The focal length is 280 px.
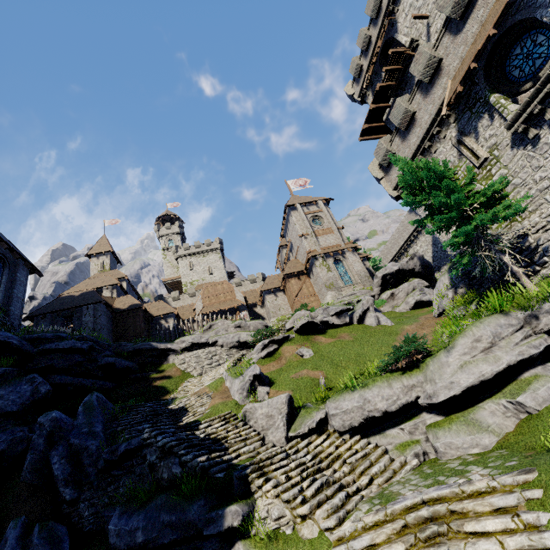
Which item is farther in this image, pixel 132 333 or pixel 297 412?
pixel 132 333

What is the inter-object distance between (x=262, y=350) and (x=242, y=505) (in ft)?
37.2

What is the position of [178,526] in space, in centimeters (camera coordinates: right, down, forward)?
(-258, 672, 735)

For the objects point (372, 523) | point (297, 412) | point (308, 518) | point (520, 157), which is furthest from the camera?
point (520, 157)

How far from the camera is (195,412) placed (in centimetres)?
1377

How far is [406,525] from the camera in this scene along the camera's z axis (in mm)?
5461

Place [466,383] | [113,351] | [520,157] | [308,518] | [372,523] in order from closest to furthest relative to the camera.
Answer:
[372,523]
[308,518]
[466,383]
[520,157]
[113,351]

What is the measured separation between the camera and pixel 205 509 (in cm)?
742

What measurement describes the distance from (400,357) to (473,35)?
17009 millimetres

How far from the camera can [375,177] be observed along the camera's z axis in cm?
2327

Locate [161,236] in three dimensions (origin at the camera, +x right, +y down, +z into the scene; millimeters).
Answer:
(-28586, -9674, 69562)

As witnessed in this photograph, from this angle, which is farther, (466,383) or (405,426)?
(405,426)

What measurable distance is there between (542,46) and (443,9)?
216 inches

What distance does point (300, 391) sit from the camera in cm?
1376

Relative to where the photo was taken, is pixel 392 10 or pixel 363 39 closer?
pixel 392 10

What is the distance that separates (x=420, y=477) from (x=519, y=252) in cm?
1305

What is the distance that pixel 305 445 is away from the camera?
32.5 feet

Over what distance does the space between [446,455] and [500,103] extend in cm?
1647

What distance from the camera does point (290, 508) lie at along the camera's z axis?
7.09 m

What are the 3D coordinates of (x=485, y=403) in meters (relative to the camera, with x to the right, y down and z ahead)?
(6.02, 3.68, 7.88)

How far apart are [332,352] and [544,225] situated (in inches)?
492

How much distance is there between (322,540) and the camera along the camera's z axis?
614 cm

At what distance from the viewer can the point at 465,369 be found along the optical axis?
8117 mm
